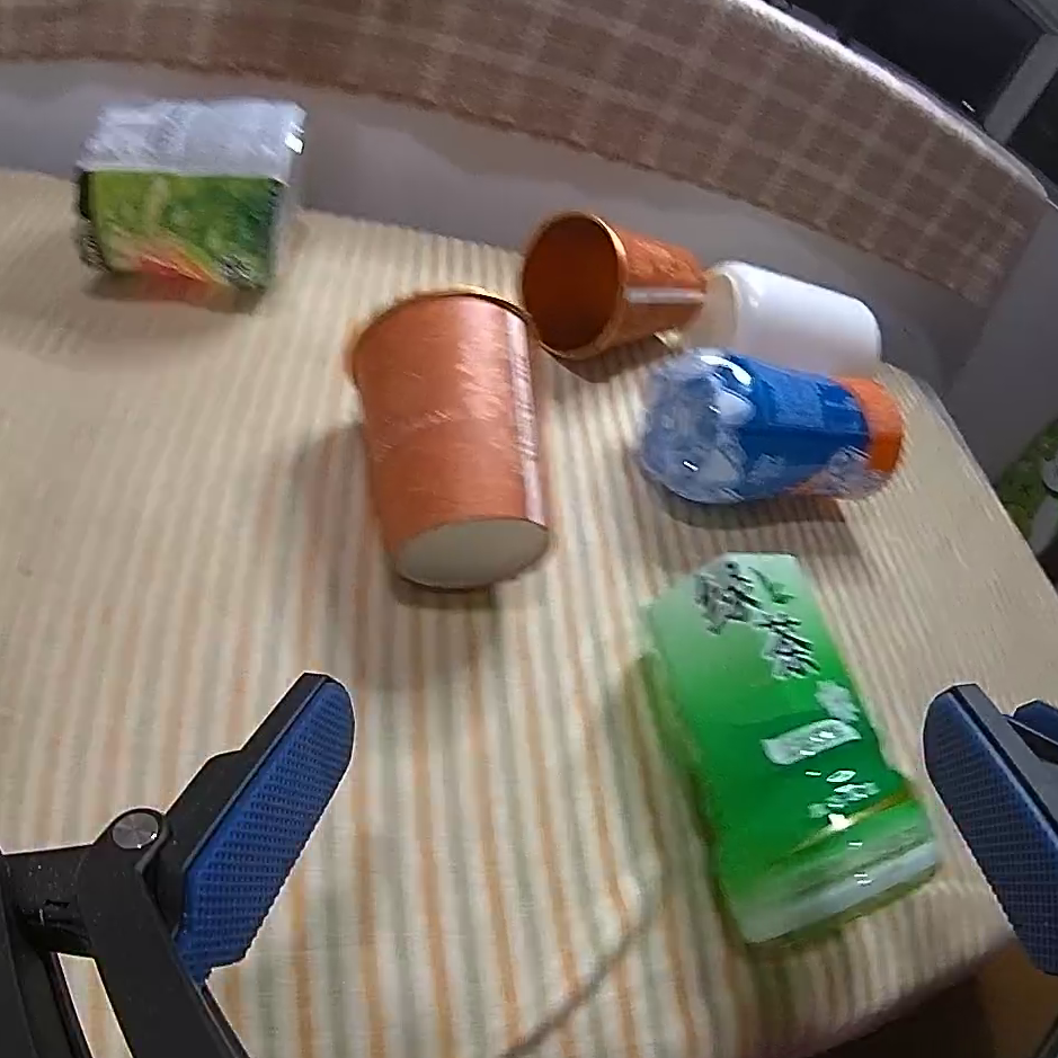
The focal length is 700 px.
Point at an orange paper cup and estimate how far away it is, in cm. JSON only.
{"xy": [455, 437], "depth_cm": 20.5}
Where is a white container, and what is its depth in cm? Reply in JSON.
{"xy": [799, 319], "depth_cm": 35.6}
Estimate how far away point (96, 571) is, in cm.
17.3
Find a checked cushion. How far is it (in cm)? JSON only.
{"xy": [405, 26], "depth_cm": 31.3}
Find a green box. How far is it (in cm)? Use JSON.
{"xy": [190, 201], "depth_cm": 22.1}
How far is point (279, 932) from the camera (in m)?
0.14
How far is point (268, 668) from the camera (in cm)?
18.5
